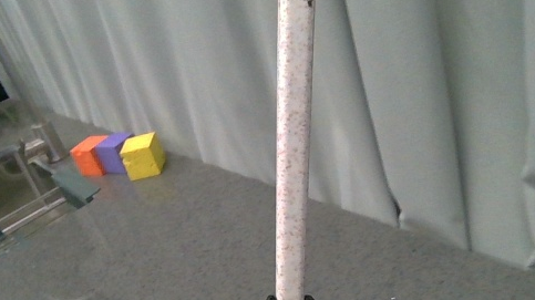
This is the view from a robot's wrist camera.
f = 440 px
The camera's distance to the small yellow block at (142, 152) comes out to 76.4 cm.
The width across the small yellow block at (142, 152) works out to 7.5 cm.
